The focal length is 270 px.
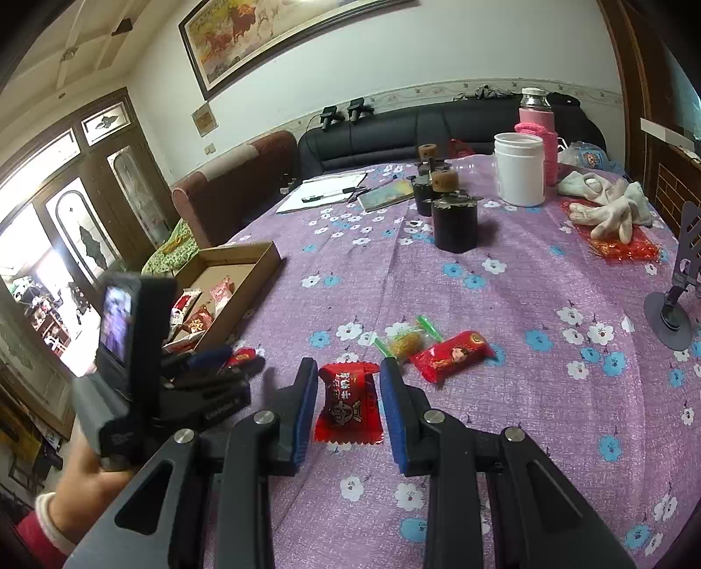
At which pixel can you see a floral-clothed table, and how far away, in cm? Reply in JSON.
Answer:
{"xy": [503, 306], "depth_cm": 22.5}

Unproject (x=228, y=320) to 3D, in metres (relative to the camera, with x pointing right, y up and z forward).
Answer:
(-0.151, -0.032, 0.311)

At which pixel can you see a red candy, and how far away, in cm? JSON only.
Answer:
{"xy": [348, 402], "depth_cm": 11.1}

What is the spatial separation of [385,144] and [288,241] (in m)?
1.161

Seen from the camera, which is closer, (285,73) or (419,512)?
(419,512)

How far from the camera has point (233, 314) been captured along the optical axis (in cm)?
31.9

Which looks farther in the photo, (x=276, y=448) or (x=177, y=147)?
(x=177, y=147)

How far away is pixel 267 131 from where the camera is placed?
179.5 cm

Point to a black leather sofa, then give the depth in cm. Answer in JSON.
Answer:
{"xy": [438, 127], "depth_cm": 114.2}

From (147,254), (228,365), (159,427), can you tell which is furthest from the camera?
(147,254)

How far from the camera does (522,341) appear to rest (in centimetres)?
19.2

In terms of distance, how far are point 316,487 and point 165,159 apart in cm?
367.6

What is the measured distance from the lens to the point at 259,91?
5.096ft

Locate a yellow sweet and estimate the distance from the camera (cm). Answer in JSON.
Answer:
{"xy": [405, 339], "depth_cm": 21.8}

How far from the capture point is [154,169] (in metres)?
2.420

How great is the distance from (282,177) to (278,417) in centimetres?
184.7

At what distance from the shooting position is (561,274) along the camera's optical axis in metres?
0.214

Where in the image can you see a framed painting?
[272, 31]

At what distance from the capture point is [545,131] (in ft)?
0.971

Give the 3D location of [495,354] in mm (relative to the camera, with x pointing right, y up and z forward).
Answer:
(120, -49, 194)

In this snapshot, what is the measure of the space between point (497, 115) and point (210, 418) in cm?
153.9

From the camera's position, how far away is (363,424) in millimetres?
104
